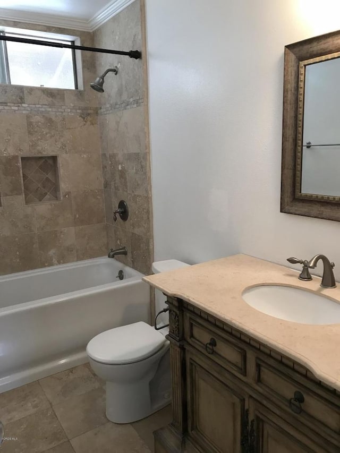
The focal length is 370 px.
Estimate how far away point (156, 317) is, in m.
2.16
